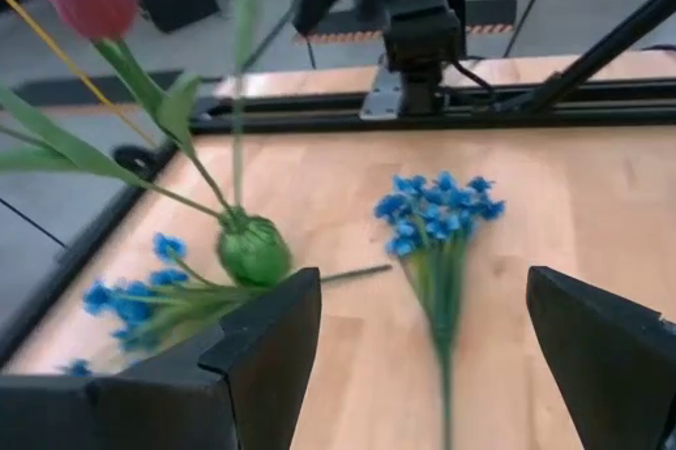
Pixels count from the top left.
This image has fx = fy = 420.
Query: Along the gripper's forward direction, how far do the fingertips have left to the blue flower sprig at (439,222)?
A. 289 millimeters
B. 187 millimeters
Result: A
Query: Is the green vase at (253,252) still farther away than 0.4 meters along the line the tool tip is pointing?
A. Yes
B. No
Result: B
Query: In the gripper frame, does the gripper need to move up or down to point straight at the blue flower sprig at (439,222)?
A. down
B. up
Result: A
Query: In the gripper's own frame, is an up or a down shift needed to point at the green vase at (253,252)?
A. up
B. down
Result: B
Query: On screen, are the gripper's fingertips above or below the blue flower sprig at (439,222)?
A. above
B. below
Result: B
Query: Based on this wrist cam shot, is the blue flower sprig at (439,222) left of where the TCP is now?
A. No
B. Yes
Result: A
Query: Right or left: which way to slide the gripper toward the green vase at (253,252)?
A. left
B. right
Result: A
